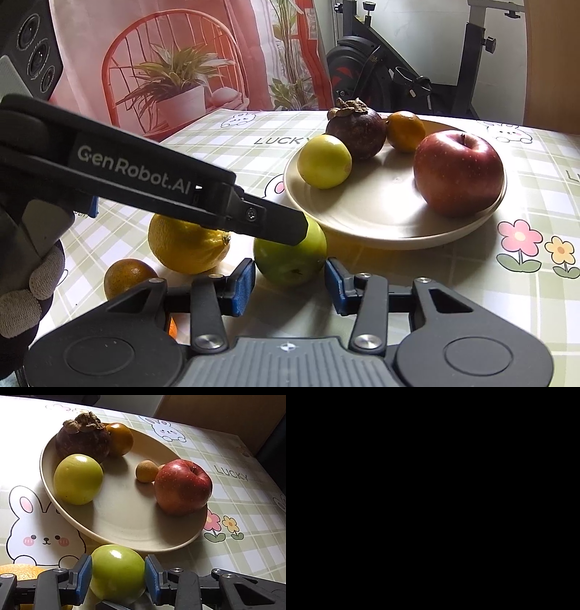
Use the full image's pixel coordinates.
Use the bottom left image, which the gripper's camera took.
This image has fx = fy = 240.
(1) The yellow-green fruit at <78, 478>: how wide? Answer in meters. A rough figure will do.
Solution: 0.04
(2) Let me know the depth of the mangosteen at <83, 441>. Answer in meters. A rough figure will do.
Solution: 0.23
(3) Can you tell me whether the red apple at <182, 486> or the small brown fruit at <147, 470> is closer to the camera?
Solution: red apple
